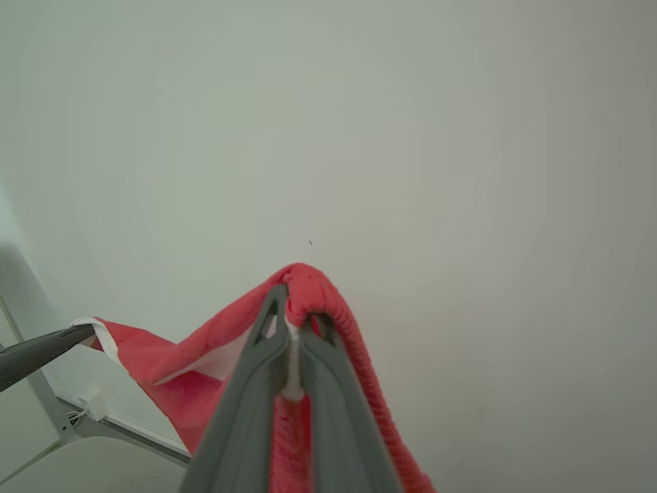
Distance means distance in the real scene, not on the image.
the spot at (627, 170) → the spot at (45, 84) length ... 86.1 cm
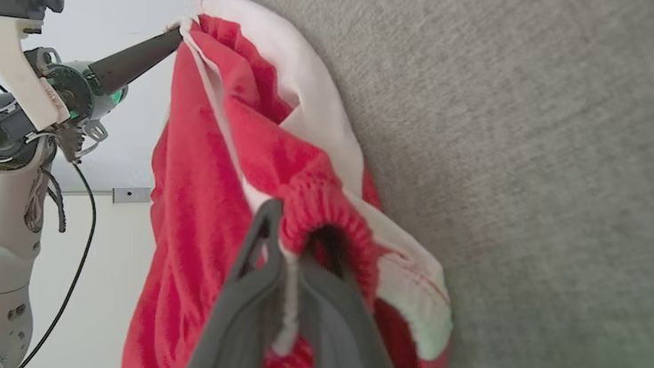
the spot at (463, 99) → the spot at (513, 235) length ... 3.0 cm
